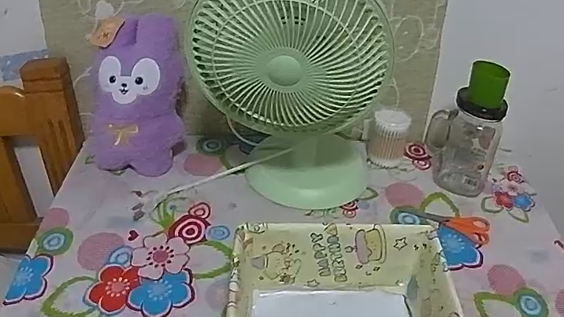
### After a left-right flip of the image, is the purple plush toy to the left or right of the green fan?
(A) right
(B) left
(A)

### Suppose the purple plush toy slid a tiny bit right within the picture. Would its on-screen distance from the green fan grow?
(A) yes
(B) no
(B)

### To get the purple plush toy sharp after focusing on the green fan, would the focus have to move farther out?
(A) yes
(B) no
(A)

